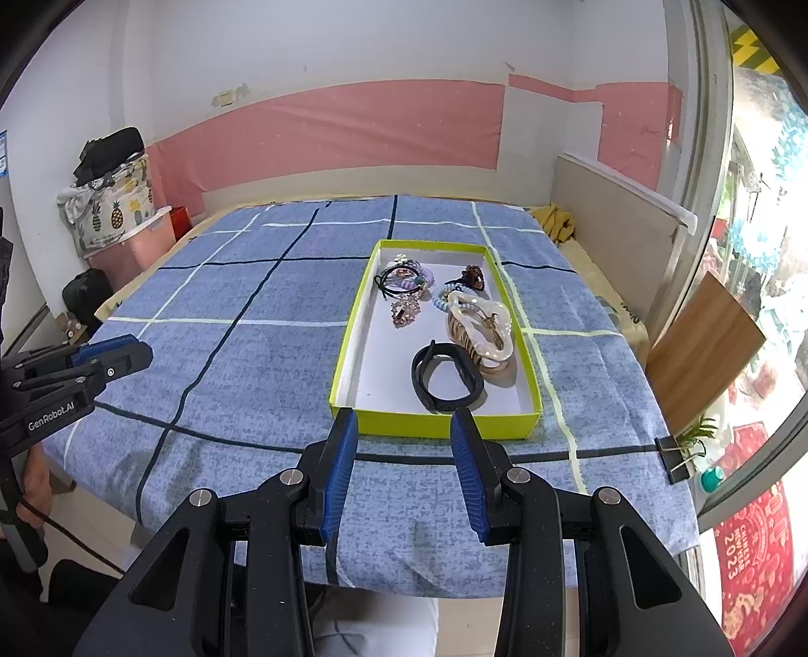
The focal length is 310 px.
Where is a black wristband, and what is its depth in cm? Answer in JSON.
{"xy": [469, 375], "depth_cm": 24.8}
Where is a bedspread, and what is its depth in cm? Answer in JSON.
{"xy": [225, 409], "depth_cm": 23.0}
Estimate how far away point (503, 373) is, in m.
0.263
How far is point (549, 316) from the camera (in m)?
0.334
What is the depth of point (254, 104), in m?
1.151
